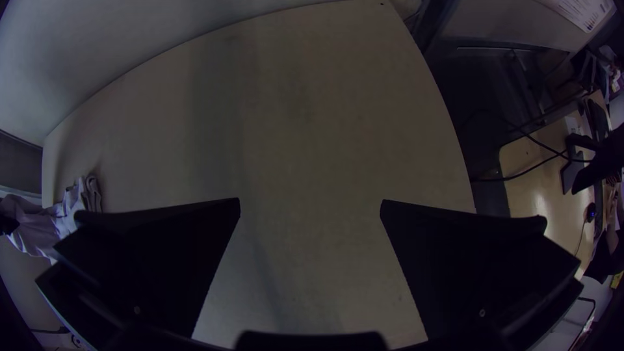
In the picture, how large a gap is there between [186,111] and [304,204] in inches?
9.40

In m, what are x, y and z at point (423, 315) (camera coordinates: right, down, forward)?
(0.045, 0.068, 0.062)

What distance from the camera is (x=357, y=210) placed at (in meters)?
0.275

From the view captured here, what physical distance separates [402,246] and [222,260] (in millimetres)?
267

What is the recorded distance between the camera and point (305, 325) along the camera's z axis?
0.239m

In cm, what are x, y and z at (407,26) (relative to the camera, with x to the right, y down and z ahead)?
(24.3, -30.7, 46.7)

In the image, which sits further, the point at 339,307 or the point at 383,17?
the point at 383,17

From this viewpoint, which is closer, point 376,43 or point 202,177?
point 202,177

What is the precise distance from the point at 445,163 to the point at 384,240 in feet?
0.460

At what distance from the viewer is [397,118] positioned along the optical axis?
299mm

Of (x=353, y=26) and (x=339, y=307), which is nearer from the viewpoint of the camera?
(x=339, y=307)

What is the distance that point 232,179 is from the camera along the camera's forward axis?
0.293 meters

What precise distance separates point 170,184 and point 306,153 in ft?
0.715

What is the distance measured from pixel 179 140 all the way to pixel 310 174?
0.215 m

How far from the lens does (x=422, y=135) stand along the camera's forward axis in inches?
11.46

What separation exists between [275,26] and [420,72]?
0.257 metres

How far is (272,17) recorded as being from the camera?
13.98 inches

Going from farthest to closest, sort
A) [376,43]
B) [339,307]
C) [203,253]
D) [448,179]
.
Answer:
[376,43], [448,179], [339,307], [203,253]

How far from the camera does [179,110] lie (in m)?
0.324

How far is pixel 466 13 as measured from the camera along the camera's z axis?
0.396m

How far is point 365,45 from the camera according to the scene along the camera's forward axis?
1.082ft

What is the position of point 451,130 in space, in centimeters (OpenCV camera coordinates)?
(21.3, -2.6, 29.0)

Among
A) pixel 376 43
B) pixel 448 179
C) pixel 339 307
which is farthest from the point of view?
pixel 376 43
